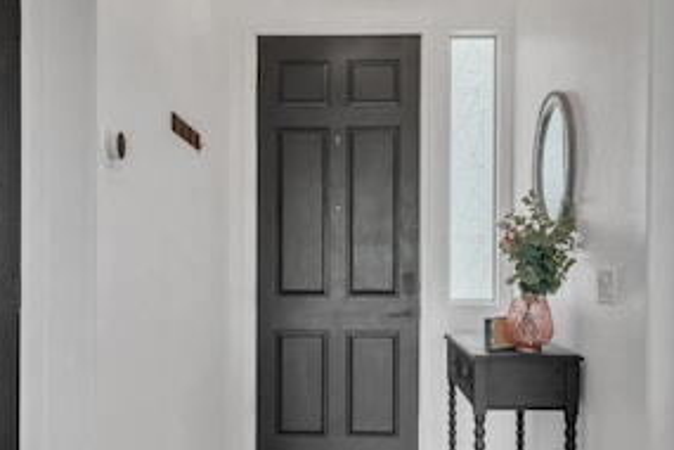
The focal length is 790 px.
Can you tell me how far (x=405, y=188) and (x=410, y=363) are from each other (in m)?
0.99

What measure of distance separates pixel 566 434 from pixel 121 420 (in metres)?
1.58

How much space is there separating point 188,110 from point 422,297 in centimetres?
171

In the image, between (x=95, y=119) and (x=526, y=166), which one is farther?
(x=526, y=166)

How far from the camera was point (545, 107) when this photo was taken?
3528 millimetres

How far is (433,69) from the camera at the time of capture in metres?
4.54

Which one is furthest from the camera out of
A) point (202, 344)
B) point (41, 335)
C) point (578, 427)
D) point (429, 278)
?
point (429, 278)

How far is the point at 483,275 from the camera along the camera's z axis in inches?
176

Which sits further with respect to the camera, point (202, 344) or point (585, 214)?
point (202, 344)

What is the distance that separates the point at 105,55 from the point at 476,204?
8.79ft

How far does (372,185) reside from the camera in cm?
453

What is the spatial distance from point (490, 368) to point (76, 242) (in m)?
1.52

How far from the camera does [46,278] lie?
220 centimetres

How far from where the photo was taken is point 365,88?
4.58 m

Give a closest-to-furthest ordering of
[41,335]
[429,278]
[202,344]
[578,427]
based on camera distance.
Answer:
1. [41,335]
2. [578,427]
3. [202,344]
4. [429,278]

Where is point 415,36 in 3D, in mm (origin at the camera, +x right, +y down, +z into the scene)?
(445, -1050, 4573)

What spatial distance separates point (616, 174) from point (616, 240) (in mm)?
214

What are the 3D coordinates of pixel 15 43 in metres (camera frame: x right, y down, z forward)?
(-0.89, -0.50, 2.29)

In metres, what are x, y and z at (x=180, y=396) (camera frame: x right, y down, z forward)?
(-0.64, 0.71, 3.24)

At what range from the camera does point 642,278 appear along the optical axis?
224cm

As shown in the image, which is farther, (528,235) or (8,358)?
(528,235)

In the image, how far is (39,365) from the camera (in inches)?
86.0

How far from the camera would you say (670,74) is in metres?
2.21
